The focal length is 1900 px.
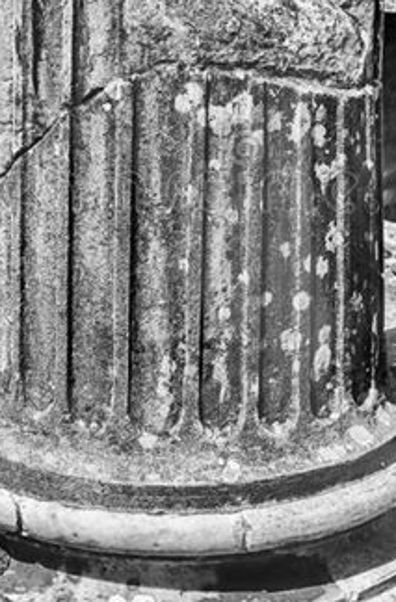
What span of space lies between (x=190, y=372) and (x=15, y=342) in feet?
0.98

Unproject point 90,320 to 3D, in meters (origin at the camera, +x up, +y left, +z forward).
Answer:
(-0.03, 0.17, 3.06)

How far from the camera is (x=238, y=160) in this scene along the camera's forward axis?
3.01m

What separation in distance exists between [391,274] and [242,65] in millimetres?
5728

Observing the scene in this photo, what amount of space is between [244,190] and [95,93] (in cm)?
28

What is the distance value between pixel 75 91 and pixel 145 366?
457 mm

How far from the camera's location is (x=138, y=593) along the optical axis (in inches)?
121

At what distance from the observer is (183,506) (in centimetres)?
306

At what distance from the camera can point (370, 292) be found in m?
3.27

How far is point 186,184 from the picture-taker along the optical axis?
3.00 metres

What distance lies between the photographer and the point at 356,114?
314cm

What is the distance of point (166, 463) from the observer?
3.08 metres

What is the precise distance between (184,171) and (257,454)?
484mm

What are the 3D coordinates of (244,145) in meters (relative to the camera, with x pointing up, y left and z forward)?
(0.25, -0.07, 3.01)

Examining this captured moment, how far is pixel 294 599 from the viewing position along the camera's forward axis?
3.12m

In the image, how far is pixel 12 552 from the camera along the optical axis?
319 centimetres

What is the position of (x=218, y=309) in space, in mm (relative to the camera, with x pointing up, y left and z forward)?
(-13, -33, 3057)

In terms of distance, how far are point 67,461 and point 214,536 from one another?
27cm
